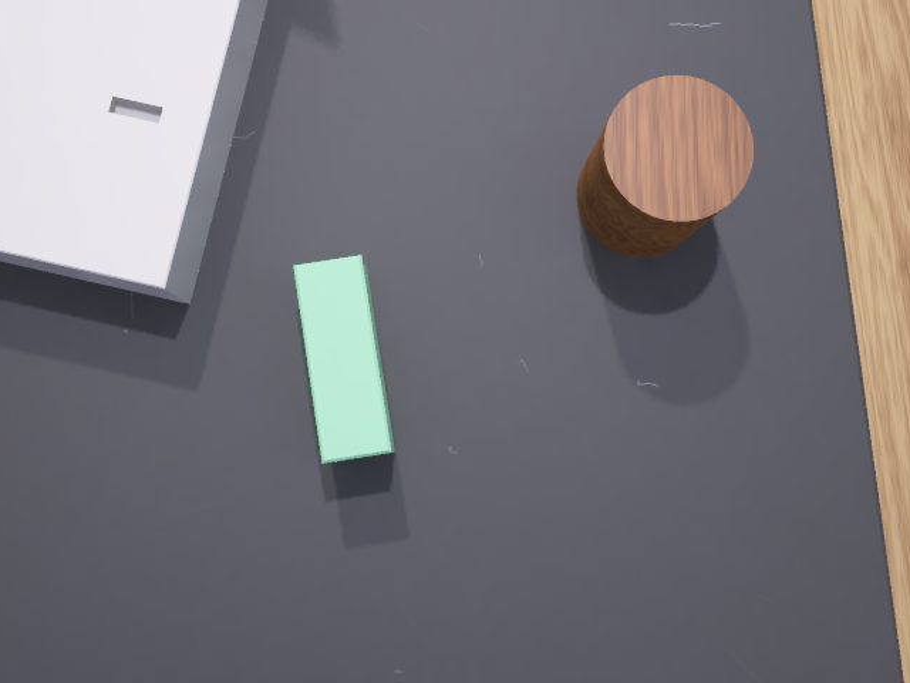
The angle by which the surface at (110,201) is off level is 0°.
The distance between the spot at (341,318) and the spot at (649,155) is 100 mm.
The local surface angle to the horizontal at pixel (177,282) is 90°.
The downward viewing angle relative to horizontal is 84°.
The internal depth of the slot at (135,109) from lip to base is 5 mm.
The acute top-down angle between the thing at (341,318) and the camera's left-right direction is 81°.
